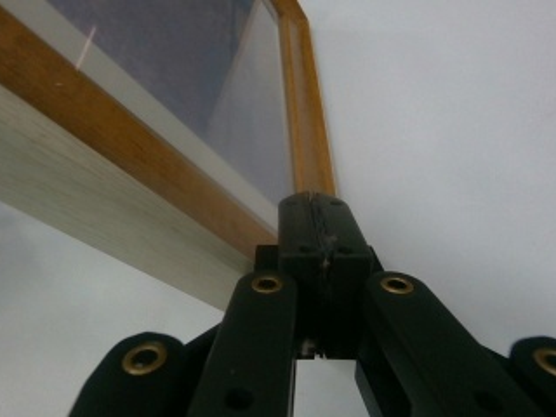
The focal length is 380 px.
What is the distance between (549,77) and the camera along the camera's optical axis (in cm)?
22.6

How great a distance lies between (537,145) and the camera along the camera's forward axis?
0.198 metres

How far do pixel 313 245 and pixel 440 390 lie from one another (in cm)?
3.9

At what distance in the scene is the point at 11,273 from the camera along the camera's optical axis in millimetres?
208

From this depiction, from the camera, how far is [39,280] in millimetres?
202

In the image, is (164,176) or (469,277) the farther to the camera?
(469,277)

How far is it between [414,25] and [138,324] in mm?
276

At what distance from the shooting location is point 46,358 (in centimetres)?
17.5

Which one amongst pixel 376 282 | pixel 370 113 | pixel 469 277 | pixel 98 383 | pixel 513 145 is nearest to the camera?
pixel 98 383

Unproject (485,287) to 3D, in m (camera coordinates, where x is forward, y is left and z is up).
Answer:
(0.160, -0.087, -0.033)

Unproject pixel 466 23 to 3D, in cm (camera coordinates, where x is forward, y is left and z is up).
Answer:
(27.2, -13.6, 13.3)

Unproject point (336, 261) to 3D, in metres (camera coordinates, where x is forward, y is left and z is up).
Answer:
(0.076, -0.012, -0.011)

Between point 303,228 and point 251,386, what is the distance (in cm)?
4.5

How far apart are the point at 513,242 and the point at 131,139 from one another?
169 millimetres

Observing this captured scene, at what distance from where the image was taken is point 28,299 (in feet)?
0.644

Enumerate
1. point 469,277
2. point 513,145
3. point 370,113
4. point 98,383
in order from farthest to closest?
point 370,113 > point 513,145 > point 469,277 > point 98,383

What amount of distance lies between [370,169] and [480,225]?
0.200 feet

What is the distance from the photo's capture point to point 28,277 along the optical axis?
0.205 metres

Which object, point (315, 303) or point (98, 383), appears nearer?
point (98, 383)

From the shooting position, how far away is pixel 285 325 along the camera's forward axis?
0.197 feet

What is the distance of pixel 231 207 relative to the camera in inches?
3.43

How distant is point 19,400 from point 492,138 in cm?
26.6

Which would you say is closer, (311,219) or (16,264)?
(311,219)
